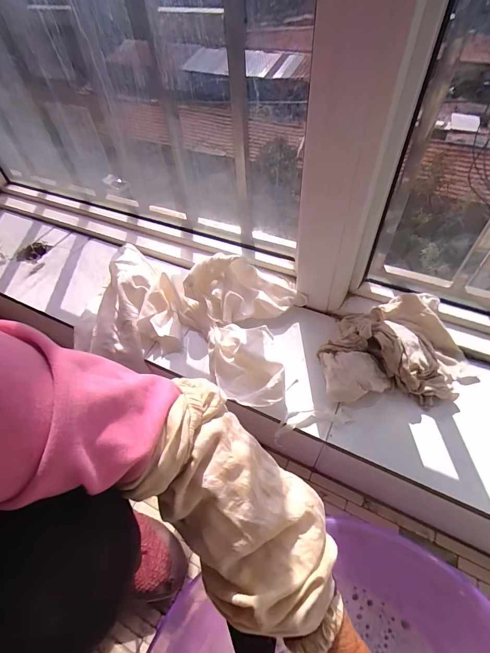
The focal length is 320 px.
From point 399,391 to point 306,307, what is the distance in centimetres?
19.4

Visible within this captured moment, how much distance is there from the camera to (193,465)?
21.9cm

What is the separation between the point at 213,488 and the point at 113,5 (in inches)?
24.07

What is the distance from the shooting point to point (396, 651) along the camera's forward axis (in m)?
0.373

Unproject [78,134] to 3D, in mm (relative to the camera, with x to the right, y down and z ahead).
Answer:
(-362, -418, 705)

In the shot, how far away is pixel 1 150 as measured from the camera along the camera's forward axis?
0.845 metres

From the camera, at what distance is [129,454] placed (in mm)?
185

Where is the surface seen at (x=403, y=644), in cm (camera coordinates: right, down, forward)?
(18.4, 36.8, 37.5)

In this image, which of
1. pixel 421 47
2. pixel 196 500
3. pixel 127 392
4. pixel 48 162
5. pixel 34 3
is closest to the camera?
pixel 127 392

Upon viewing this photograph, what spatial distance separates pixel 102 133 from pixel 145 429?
0.698 m

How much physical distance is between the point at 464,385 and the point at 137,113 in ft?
2.365

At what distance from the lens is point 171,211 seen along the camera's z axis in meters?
0.806

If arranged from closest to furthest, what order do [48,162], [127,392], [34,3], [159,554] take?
[127,392], [159,554], [34,3], [48,162]

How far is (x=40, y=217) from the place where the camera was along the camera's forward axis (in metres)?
0.793

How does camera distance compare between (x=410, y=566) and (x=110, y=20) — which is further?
(x=110, y=20)

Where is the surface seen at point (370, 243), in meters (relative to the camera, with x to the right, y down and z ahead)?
(0.188, -0.123, 0.484)

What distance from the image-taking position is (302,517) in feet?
0.791

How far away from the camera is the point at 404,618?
38.6cm

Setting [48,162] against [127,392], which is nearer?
[127,392]

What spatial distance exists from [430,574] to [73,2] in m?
0.887

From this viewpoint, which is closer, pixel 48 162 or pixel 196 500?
pixel 196 500

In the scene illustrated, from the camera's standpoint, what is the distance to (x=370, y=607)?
0.397 metres

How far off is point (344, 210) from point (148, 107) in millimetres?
430
